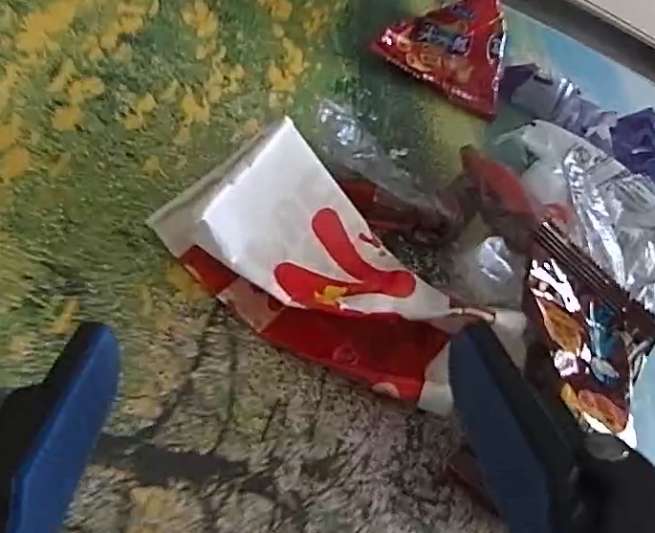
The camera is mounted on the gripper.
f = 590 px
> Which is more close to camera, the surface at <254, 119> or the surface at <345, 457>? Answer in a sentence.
Between the surface at <254, 119> and the surface at <345, 457>, the one closer to the camera is the surface at <345, 457>.
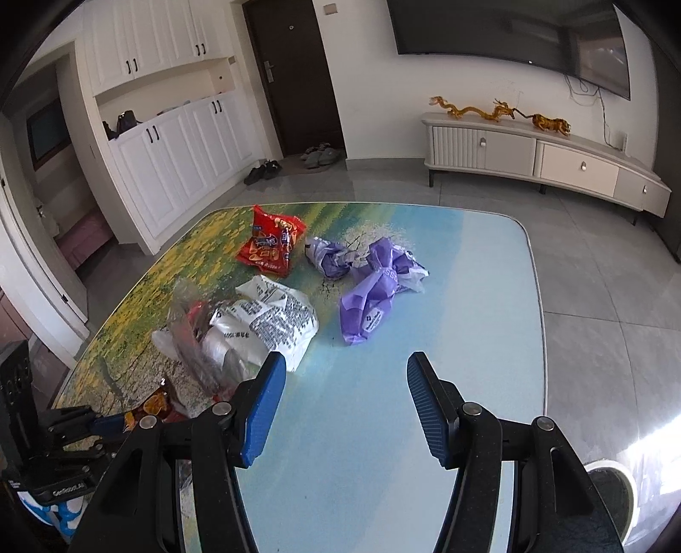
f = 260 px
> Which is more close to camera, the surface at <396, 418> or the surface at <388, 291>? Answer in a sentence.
Between the surface at <396, 418> and the surface at <388, 291>, the one closer to the camera is the surface at <396, 418>.
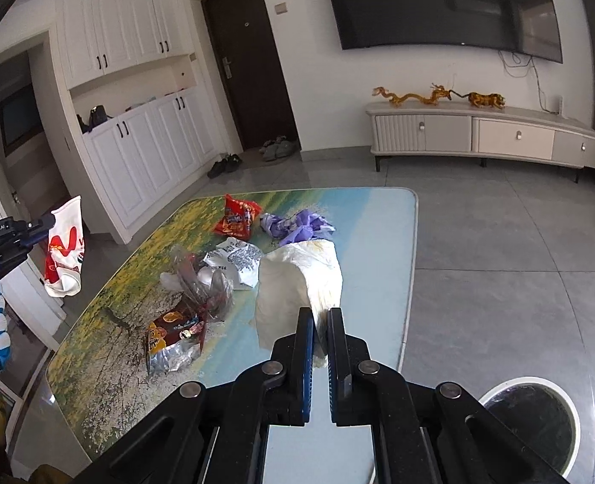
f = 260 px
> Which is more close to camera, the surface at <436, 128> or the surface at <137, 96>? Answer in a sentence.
Between the surface at <436, 128> and the surface at <137, 96>, the one closer to the camera is the surface at <436, 128>.
